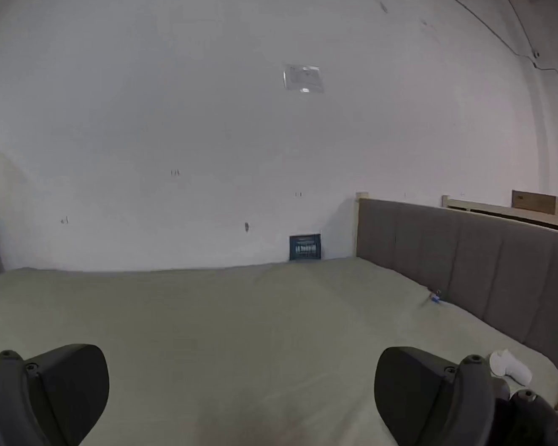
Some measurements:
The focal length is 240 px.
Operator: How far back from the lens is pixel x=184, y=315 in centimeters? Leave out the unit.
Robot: 63.8
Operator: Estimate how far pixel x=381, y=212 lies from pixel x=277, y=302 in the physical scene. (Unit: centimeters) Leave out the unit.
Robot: 63.2
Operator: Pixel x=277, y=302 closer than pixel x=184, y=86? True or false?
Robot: True.
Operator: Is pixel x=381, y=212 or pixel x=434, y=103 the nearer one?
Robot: pixel x=381, y=212
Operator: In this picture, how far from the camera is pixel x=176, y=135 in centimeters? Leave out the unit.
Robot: 101.3
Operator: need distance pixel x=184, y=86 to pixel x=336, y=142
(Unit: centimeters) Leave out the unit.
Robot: 83.1
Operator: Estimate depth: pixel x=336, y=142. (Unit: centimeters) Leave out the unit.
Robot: 124.1
